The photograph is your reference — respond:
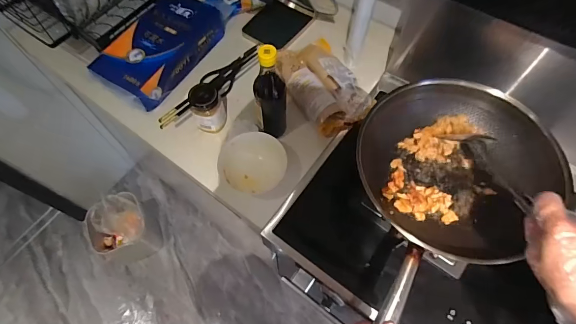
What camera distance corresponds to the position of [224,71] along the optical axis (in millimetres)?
849

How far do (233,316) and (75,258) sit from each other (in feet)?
2.450

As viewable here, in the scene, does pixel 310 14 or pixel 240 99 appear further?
pixel 310 14

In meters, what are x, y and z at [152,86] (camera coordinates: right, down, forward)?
(-0.310, -0.171, 0.742)

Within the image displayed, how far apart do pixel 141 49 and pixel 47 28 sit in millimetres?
200

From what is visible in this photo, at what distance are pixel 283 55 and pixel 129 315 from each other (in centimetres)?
125.3

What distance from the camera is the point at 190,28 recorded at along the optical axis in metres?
0.807

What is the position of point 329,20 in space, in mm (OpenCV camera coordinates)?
(110, -384, 920)

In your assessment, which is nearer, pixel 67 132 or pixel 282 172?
pixel 282 172

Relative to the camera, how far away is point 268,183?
68.9 centimetres

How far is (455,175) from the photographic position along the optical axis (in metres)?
0.666

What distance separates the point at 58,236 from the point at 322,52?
141.0 cm

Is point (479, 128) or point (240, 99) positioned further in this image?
point (240, 99)

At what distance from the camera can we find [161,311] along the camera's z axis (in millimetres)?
1382

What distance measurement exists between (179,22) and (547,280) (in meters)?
0.838

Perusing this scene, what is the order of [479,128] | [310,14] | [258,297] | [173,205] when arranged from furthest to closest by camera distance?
1. [173,205]
2. [258,297]
3. [310,14]
4. [479,128]

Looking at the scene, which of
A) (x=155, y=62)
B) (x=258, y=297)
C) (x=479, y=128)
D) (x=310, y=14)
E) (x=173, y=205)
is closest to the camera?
(x=479, y=128)

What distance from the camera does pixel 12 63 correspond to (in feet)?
3.457

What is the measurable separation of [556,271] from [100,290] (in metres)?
1.530

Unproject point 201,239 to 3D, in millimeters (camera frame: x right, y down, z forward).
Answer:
(-387, 341, 1458)

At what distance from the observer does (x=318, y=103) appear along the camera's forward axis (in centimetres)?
73.4

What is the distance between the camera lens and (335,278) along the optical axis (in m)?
0.673

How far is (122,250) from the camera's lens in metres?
1.371
